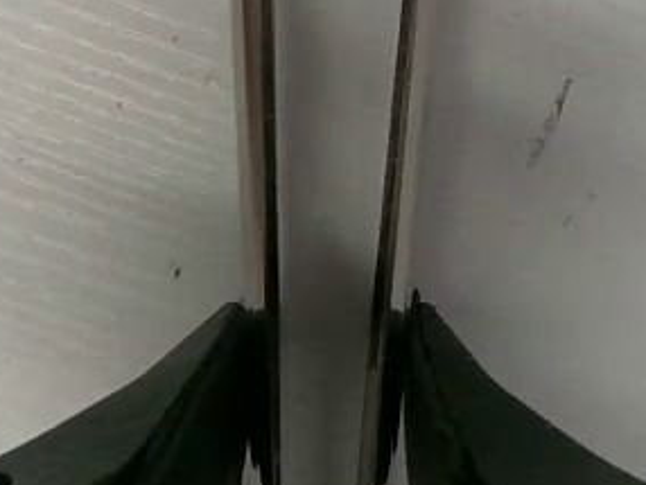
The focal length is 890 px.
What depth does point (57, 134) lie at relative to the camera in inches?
5.50

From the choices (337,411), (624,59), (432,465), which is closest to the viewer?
(432,465)

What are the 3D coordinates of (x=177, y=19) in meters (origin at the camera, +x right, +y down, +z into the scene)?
(-0.022, -0.034, 0.133)

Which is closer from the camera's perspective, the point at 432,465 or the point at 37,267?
the point at 432,465

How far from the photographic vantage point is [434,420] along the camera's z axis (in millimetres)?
96

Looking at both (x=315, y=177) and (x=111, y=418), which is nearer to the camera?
(x=111, y=418)

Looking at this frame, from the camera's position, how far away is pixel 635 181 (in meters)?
0.139

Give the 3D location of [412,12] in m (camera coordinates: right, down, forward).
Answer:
(0.013, -0.035, 0.132)

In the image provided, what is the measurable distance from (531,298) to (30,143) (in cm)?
8.5

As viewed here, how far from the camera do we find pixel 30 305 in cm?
15.0

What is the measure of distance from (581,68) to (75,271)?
0.087 m

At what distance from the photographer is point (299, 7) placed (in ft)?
0.434

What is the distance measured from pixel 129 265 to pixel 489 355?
62 millimetres

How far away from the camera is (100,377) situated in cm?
15.4

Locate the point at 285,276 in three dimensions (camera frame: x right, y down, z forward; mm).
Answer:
(-6, 6, 147)

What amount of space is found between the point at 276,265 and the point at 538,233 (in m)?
0.043

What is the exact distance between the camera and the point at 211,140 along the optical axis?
13.9 cm

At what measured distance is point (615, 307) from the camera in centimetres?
14.6

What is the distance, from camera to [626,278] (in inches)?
5.69

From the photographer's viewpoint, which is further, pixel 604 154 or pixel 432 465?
pixel 604 154

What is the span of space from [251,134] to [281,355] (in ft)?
0.125

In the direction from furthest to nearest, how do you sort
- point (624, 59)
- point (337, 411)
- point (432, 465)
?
point (337, 411) → point (624, 59) → point (432, 465)
